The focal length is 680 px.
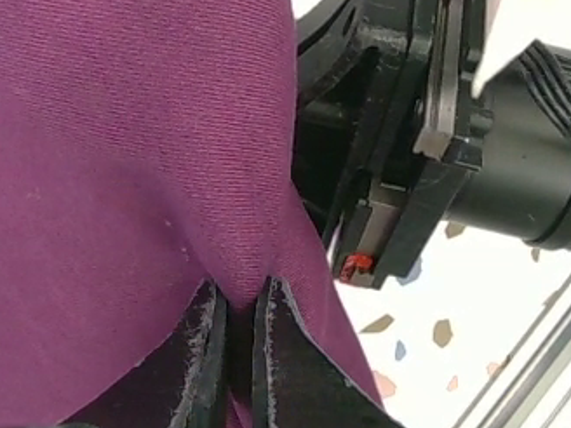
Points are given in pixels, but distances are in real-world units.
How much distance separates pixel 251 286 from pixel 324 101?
66mm

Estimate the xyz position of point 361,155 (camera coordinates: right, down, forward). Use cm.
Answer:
(2.0, -1.6, 18.0)

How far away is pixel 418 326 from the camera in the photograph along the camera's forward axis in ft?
1.09

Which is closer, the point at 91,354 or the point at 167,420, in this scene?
the point at 167,420

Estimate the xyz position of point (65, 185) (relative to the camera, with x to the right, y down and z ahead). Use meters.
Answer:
(-0.048, -0.006, 0.148)

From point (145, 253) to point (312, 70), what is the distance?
0.208 ft

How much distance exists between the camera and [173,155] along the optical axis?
13.2cm

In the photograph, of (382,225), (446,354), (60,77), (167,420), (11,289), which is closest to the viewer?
(167,420)

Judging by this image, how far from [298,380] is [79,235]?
83 mm

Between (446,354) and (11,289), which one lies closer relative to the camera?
(11,289)

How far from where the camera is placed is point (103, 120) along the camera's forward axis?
0.14 metres

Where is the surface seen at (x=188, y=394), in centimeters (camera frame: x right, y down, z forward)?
(-1.2, 2.2, 8.6)

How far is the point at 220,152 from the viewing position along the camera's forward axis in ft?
0.42

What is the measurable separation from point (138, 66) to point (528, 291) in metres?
0.28

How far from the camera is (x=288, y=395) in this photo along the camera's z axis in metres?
0.08

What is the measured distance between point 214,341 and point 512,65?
0.378 ft

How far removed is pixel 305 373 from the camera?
0.09m

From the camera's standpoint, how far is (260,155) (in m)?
0.13

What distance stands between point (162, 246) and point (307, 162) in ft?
0.23

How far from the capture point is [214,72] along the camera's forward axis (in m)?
0.12

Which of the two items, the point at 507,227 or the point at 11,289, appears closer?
the point at 11,289

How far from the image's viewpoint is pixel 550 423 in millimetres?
384

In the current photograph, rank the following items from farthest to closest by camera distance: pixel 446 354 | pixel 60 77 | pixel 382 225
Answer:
pixel 446 354 > pixel 382 225 > pixel 60 77
